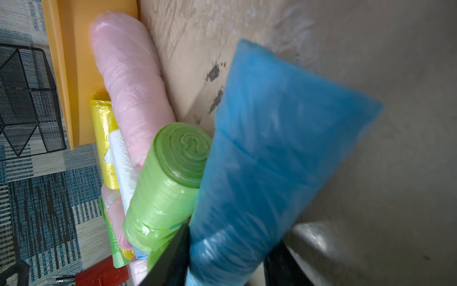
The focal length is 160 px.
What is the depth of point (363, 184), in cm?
6.7
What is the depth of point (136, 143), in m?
0.13
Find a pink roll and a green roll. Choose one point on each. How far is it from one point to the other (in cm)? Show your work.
Pink roll: pixel (124, 52), depth ≈ 14.1 cm
Green roll: pixel (162, 203), depth ≈ 10.2 cm
Gap across the image ≈ 12.0 cm
Depth gap = 14.1 - 10.2 = 3.9 cm
Total distance = √(gap across the image² + depth gap²) = √(12.0² + 3.9²) = 12.6 cm
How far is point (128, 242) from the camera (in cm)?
21.5
